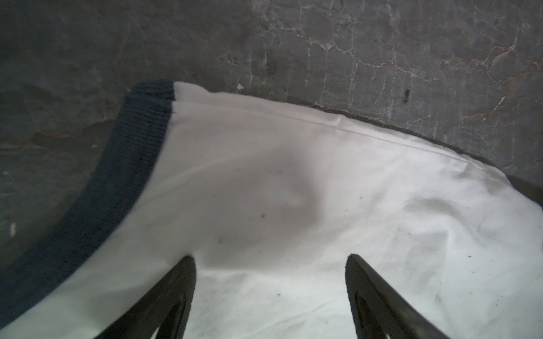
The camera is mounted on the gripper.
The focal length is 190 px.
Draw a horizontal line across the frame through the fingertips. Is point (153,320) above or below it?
below
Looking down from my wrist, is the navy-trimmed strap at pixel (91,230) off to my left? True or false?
true
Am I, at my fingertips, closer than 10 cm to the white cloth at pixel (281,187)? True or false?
true
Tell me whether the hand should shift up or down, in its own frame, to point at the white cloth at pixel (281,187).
up
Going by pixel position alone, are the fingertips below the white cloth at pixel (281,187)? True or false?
true
